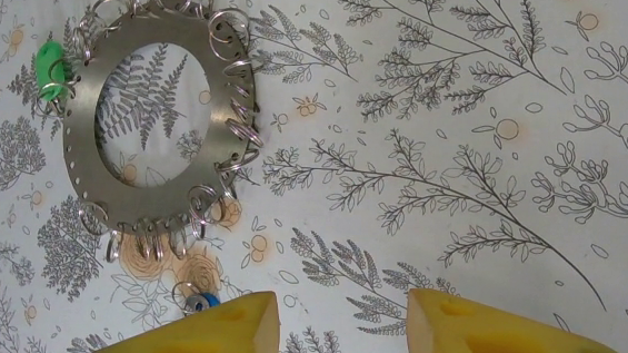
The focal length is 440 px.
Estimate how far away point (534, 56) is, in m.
0.185
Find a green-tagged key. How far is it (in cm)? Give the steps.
Pixel: (49, 56)
Endpoints: (36, 71), (64, 69)
Size in pixels = √((64 − 36)² + (71 − 69)²) = 28 px
Physical size ≈ 1.9 cm
Depth = focal length × physical size / size in pixels = 440 × 1.9 / 28 = 29.9 cm
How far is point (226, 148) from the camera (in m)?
0.232
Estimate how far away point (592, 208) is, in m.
0.170
